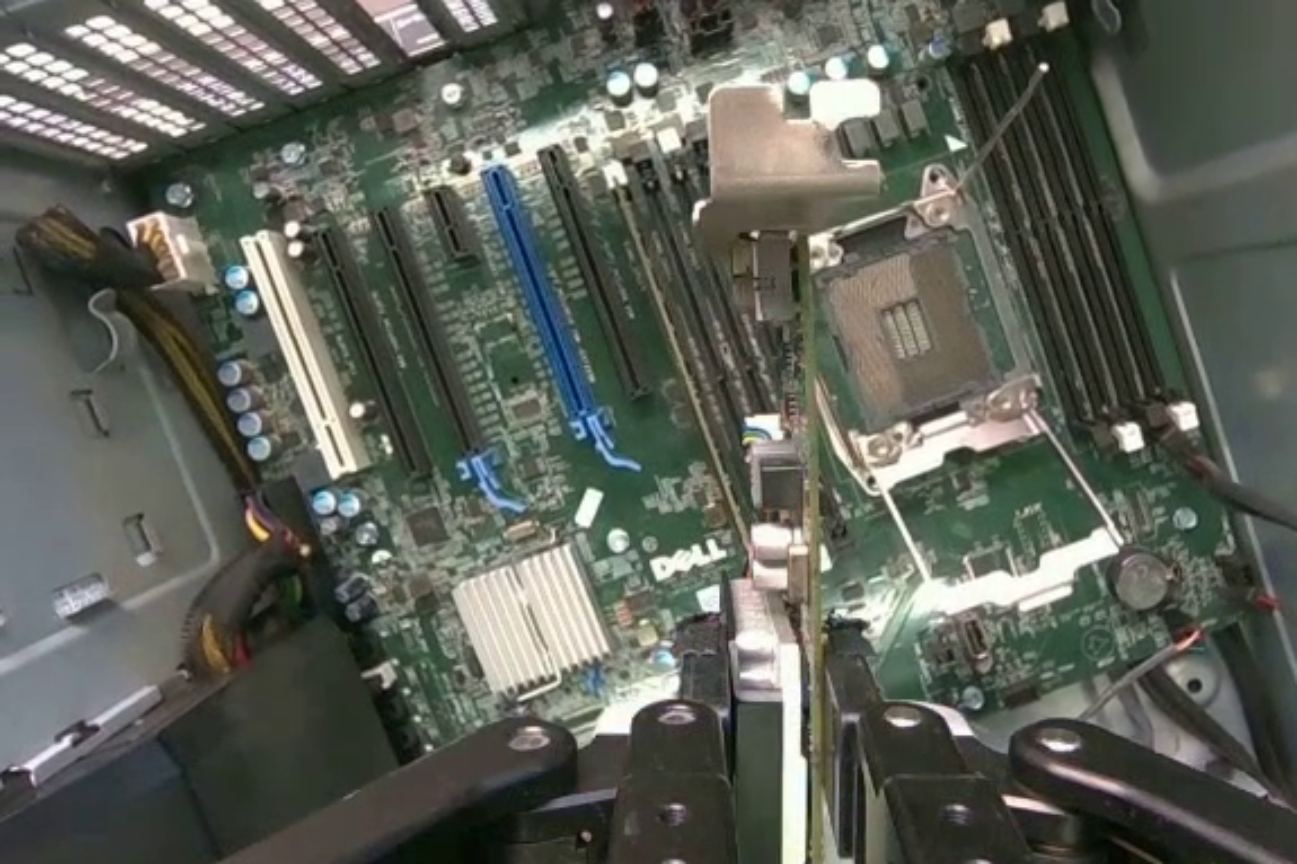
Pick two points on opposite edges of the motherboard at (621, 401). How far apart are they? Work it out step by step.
Physical size ~ 30.4 cm
Edges: (314, 516), (1128, 213)
Apparent size = sqrt((1128 - 314)**2 + (516 - 213)**2) = 869 px
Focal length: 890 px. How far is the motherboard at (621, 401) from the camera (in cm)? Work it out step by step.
Distance from the camera = focal length * physical size / apparent size = 890 * 30.4 / 869 = 31.1 cm
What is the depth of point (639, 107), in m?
0.306
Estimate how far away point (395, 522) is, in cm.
31.1
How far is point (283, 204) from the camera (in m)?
0.305
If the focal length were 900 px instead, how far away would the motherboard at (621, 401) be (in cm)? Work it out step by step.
Distance from the camera = focal length * physical size / apparent size = 900 * 30.4 / 869 = 31.5 cm
